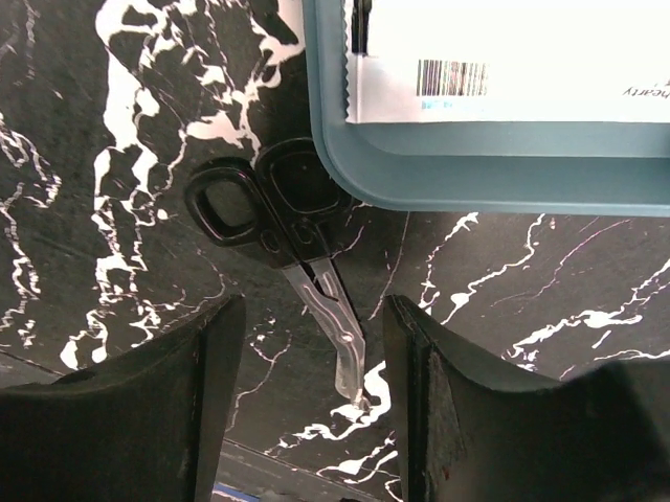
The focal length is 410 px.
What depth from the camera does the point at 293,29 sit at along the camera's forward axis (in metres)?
0.12

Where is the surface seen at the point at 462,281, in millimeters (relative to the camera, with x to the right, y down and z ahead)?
(50, 11, 161)

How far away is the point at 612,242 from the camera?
0.468 feet

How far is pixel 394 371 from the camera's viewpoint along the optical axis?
0.12 metres

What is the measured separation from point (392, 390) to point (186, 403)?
66 millimetres

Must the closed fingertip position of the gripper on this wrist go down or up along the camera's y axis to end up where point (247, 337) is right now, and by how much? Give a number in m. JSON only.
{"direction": "down", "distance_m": 0.023}

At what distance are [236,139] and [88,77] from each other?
0.05 meters

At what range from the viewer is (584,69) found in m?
0.11

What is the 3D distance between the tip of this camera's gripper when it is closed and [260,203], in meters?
0.04

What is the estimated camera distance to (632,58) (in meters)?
0.11

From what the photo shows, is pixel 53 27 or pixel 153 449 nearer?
pixel 153 449

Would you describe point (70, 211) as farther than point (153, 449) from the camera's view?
Yes

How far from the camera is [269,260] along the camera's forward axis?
16.6 cm

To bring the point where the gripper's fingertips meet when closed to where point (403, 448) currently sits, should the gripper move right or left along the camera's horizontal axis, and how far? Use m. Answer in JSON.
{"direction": "right", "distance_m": 0.026}

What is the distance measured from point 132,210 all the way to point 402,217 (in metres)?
0.10

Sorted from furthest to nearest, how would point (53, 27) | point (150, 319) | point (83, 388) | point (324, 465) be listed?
point (324, 465), point (150, 319), point (53, 27), point (83, 388)

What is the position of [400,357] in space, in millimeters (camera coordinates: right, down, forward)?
(18, 28, 112)

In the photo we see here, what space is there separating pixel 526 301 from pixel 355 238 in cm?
7.3

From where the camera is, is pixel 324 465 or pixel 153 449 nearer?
pixel 153 449

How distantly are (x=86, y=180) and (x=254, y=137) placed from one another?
0.231 ft

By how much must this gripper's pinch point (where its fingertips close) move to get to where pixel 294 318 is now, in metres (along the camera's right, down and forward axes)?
(-0.010, 0.012, 0.035)

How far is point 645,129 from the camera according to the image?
11.8 centimetres

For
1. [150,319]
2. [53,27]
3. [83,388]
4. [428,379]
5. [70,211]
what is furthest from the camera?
[150,319]

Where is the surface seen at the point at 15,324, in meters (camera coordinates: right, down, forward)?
(-0.168, 0.037, 0.214)

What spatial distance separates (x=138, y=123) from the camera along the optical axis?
138mm

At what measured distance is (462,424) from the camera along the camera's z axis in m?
0.06
